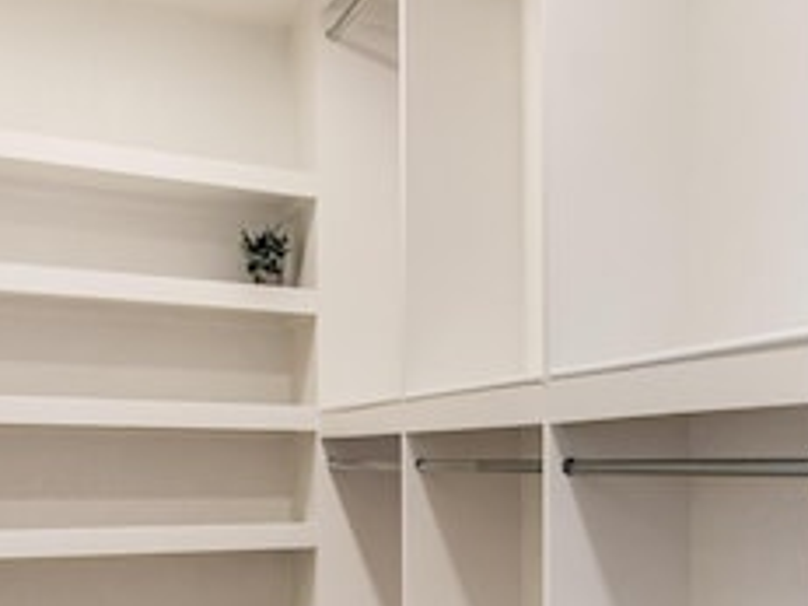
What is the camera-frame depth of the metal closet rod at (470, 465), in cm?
219.5
